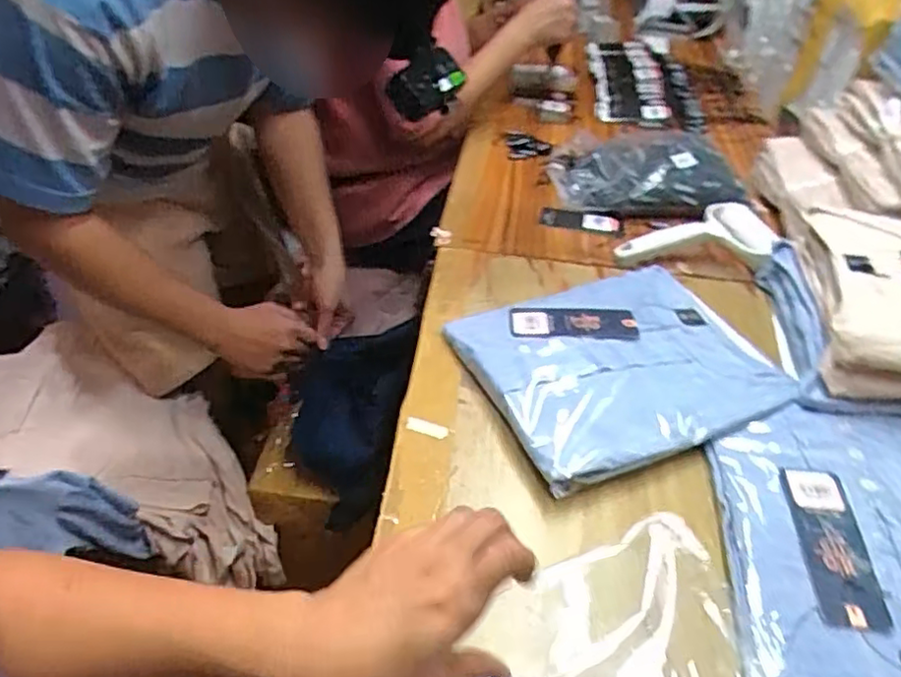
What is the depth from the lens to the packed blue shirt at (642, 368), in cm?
59.0
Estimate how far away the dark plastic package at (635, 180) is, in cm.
86.7
